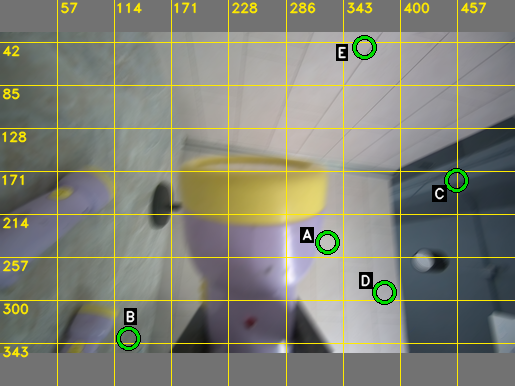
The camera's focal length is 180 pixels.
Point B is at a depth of 38.0 centimetres.
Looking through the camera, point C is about 205.7 centimetres away.
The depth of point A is 72.5 centimetres.
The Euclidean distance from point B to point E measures 75.5 centimetres.
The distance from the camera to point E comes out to 37.3 centimetres.
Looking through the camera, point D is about 72.8 centimetres away.
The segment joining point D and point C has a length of 232.4 centimetres.
